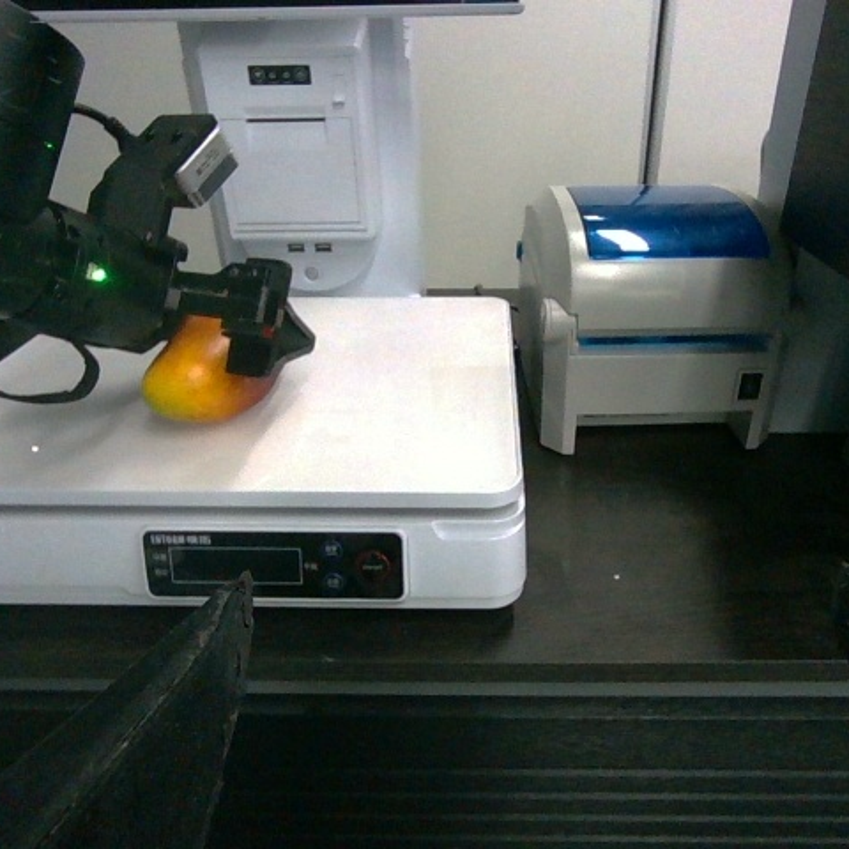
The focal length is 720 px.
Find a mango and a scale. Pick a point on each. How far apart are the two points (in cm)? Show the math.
Mango: at (186, 384), depth ≈ 37.3 cm
Scale: at (250, 496), depth ≈ 34.9 cm
Gap across the image ≈ 7.0 cm
Depth gap = 37.3 − 34.9 = 2.4 cm
Total distance = √(gap across the image² + depth gap²) = √(7.0² + 2.4²) = 7.4 cm
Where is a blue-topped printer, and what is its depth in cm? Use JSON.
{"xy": [655, 287], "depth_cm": 47.5}
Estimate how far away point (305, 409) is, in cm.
41.9
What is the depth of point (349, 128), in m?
0.555
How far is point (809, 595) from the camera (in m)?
0.411
